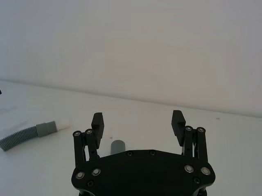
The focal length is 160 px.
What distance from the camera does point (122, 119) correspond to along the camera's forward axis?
44.7cm

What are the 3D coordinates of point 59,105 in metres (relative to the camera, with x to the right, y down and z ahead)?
(-0.221, 0.025, 0.491)

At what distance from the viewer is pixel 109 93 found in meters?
0.565

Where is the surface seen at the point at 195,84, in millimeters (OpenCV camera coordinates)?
(191, -41, 481)

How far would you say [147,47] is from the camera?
45.4cm

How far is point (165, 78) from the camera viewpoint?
0.492 m

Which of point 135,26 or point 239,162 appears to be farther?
point 135,26

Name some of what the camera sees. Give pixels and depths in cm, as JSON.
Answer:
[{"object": "smooth grey cuff", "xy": [45, 128], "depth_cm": 37.9}]

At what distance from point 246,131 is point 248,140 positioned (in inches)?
1.45

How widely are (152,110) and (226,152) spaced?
21.8 cm

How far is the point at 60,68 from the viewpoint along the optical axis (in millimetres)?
557

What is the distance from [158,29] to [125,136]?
291 millimetres

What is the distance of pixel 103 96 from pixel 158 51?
23.2cm

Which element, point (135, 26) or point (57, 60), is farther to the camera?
point (57, 60)

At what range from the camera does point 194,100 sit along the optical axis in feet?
1.676

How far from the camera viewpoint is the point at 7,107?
473 mm

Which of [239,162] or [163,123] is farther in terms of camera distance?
[163,123]

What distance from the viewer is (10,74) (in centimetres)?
62.1
